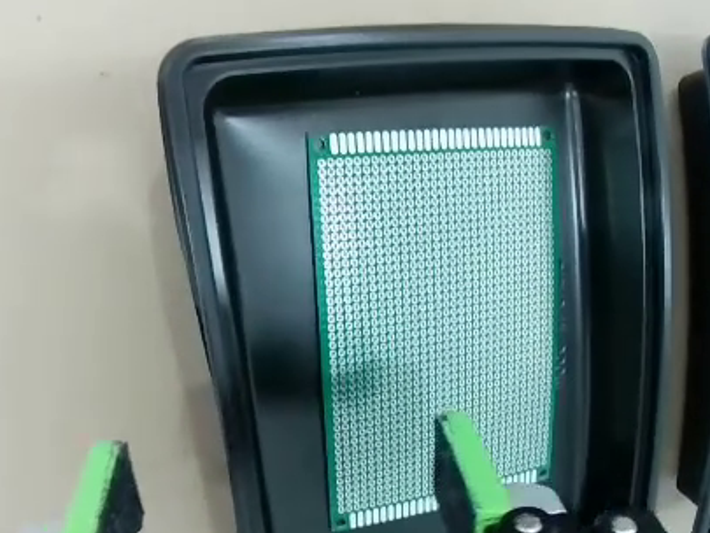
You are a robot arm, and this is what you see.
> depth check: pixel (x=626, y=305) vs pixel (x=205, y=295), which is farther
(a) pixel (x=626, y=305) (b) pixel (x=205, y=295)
a
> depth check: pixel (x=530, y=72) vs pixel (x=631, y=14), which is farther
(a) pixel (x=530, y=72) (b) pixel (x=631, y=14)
b
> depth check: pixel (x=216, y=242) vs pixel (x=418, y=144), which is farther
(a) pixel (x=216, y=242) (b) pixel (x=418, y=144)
b
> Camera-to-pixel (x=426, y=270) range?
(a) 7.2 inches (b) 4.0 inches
a
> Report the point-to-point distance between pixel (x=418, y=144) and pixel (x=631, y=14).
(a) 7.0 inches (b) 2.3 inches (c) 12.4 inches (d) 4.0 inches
d
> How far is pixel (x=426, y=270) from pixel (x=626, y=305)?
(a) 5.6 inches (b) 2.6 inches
b
